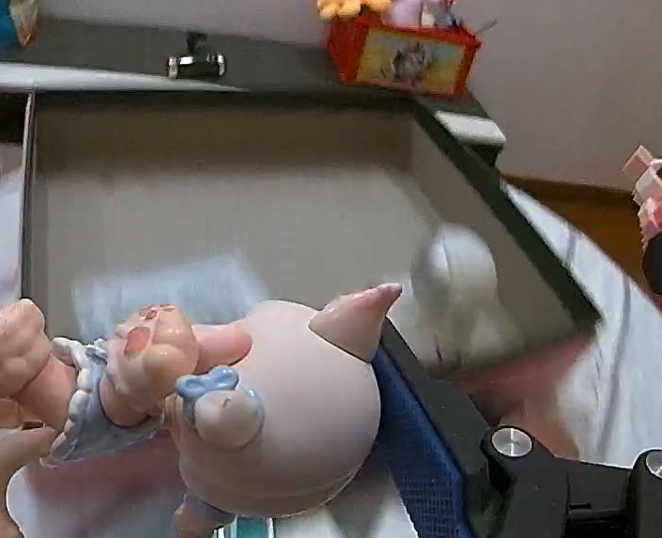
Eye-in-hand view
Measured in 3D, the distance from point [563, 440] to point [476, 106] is 1238 mm.
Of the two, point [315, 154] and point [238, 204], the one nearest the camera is point [238, 204].
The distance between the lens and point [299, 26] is 1363 mm.
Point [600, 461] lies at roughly 293 mm from the camera.
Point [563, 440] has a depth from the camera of 240 mm.
